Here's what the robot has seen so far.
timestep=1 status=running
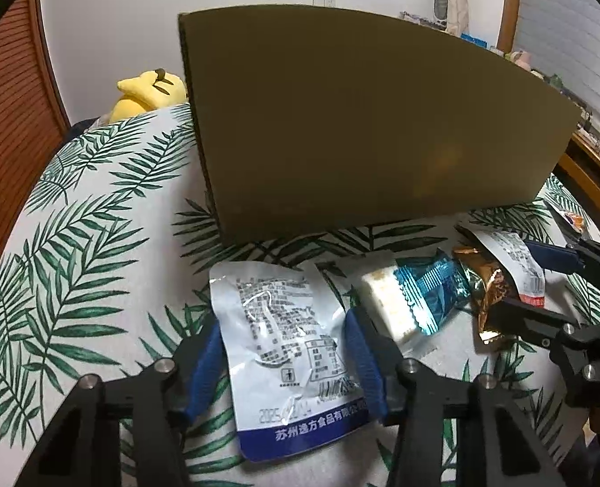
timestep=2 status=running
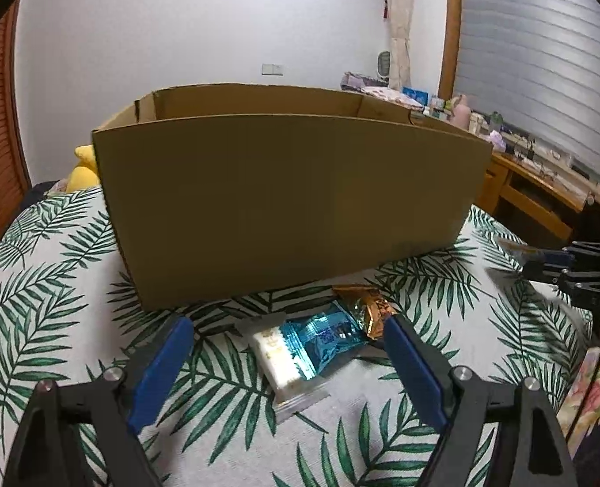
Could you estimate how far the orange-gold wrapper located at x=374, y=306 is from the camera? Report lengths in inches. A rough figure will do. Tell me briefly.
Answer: 7 in or so.
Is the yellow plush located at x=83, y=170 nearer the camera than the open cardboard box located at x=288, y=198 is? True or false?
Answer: False.
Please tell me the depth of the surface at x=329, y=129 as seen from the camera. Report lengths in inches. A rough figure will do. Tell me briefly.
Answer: That's 5 in.
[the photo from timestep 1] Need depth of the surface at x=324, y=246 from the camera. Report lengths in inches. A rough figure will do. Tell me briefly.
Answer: Close to 6 in.
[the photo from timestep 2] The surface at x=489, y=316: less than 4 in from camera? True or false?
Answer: False.
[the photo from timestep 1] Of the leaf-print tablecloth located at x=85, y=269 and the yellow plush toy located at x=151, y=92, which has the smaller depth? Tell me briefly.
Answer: The leaf-print tablecloth is nearer the lens.
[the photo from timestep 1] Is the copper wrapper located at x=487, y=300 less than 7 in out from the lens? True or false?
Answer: True.
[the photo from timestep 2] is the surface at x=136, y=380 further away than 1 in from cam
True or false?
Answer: True.
